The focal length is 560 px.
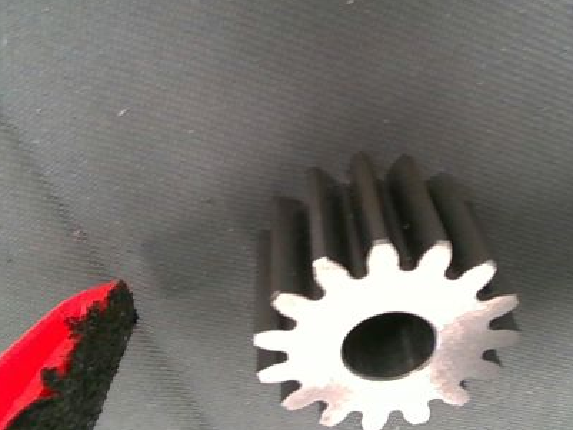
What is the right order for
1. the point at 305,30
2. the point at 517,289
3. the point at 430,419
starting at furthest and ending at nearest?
the point at 430,419 > the point at 517,289 > the point at 305,30

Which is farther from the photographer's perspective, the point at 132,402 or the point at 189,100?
the point at 132,402

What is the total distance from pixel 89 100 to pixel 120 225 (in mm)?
24

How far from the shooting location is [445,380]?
0.086 m

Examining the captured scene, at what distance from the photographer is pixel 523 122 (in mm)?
91

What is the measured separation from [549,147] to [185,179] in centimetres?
6.4

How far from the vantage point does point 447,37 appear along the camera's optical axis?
8.3cm

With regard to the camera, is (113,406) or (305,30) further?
(113,406)

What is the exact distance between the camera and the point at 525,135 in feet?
0.303

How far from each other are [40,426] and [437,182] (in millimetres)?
69

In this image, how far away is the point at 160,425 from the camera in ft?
0.440

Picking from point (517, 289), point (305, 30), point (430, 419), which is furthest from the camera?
point (430, 419)

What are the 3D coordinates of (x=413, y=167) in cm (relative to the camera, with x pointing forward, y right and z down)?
(9.3, 2.2, -0.8)

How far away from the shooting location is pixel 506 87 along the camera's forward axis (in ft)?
0.288

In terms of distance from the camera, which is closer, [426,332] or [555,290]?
[426,332]

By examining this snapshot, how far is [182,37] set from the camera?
84mm

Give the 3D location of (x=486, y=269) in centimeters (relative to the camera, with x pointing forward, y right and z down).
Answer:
(7.4, 2.7, 0.7)

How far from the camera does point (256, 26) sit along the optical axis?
0.083 metres

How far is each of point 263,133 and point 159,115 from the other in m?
0.017

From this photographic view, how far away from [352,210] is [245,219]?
2.5cm

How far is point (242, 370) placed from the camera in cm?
12.5

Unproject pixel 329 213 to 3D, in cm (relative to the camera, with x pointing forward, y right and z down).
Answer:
(8.2, 0.6, 0.0)
